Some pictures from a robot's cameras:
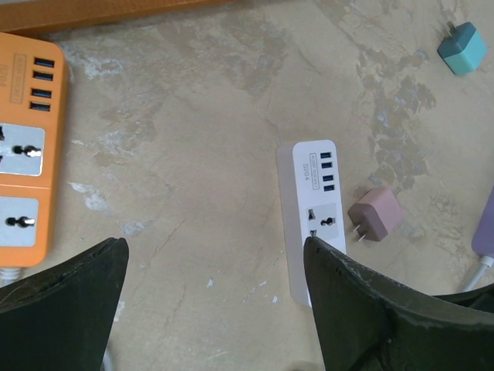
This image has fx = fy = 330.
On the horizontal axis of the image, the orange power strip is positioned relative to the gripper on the left.
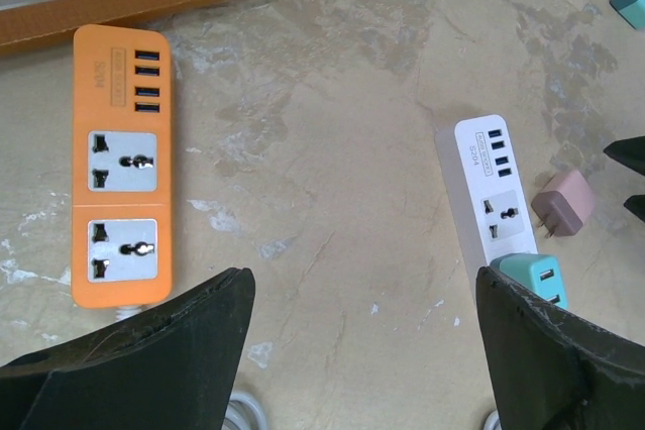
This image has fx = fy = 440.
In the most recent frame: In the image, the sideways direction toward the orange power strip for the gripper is left.
